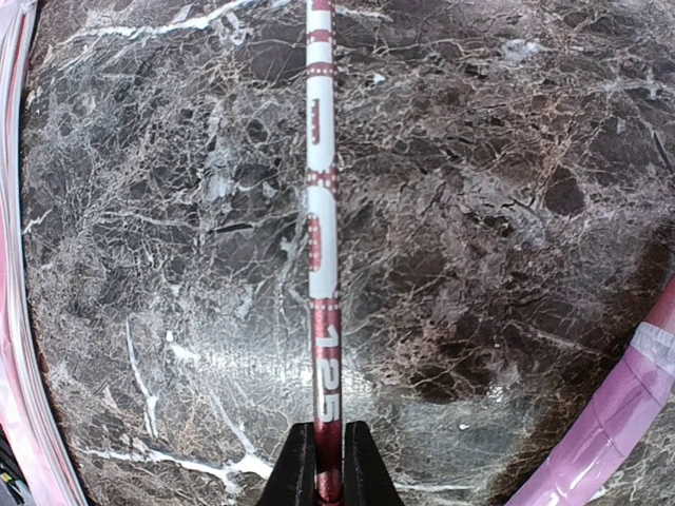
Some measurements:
Does pixel (289, 427) appear deeper in the image than pixel (411, 138)? True or false? Answer: True.
Please compute the straight-line distance between pixel (411, 138) and pixel (388, 213). Round it. Answer: 1 in.
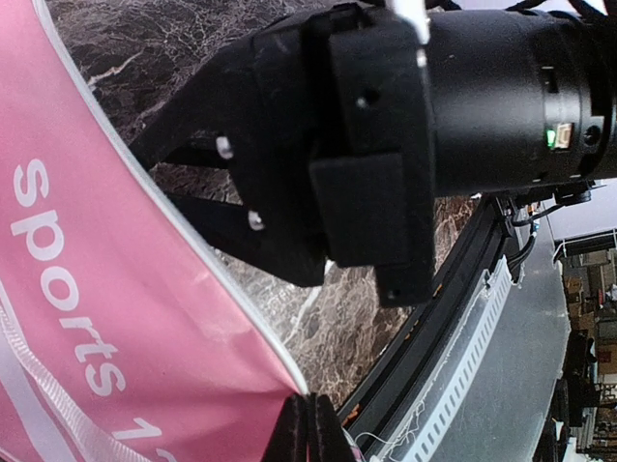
Does pixel (289, 424) appear deeper in the image than pixel (499, 317)? True or false? Answer: False.
Please compute the straight-line distance between pixel (515, 155) and pixel (289, 424). Round it. Answer: 3 in.
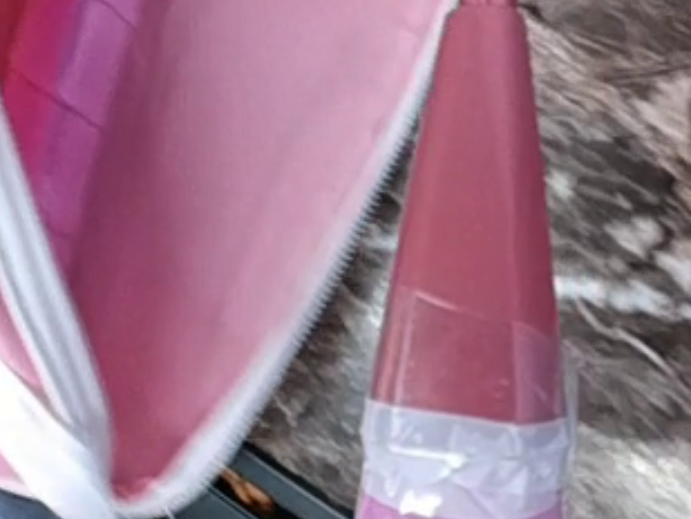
Please compute the straight-line distance between pixel (595, 325) and pixel (229, 119). Round it. Answer: 4 in.
